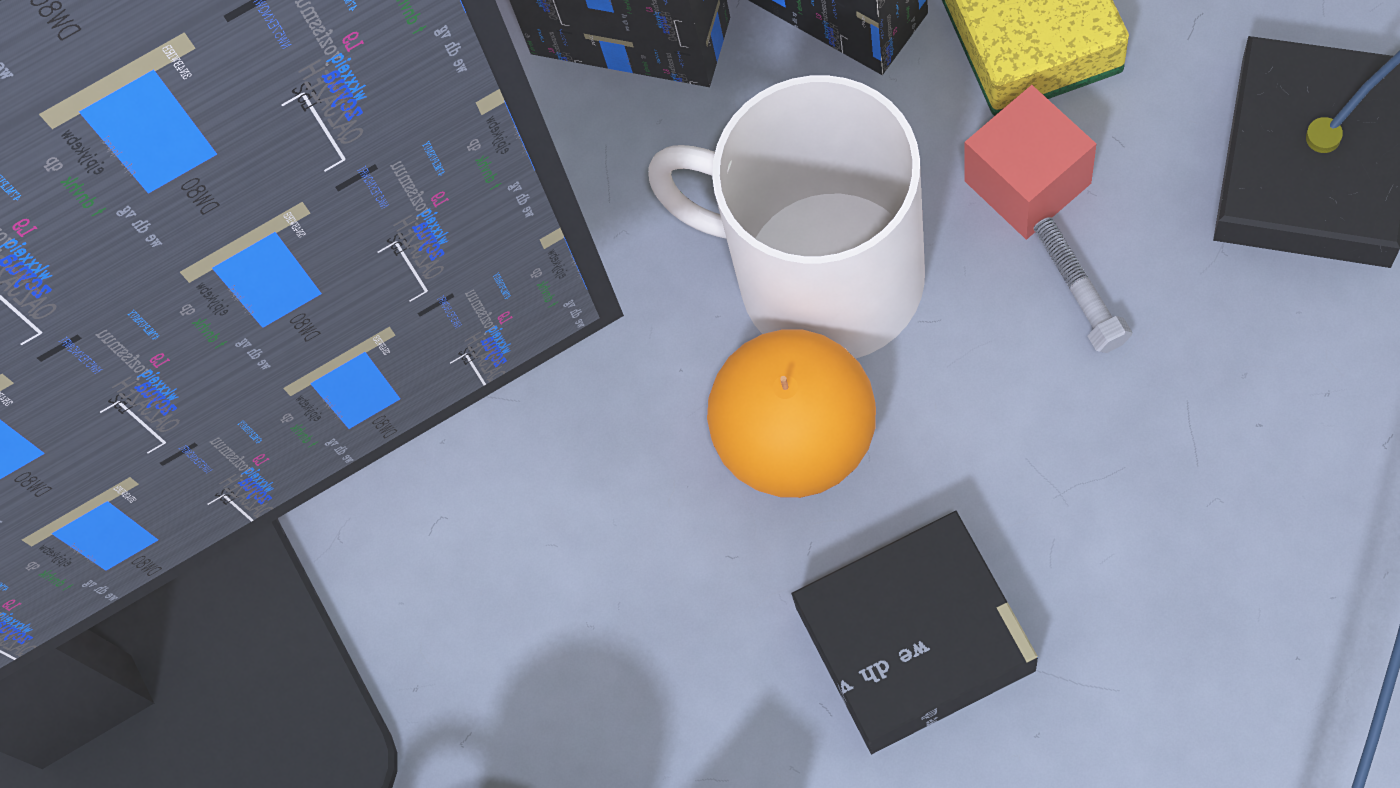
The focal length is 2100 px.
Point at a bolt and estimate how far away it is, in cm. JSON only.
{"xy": [1083, 290], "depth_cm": 92.1}
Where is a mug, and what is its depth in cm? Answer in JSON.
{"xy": [814, 201], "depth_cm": 96.0}
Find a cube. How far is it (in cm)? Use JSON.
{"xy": [1029, 161], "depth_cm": 91.4}
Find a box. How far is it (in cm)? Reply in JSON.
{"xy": [915, 632], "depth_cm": 86.1}
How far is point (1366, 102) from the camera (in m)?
0.921
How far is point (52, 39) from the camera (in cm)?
50.2
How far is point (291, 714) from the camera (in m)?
0.901
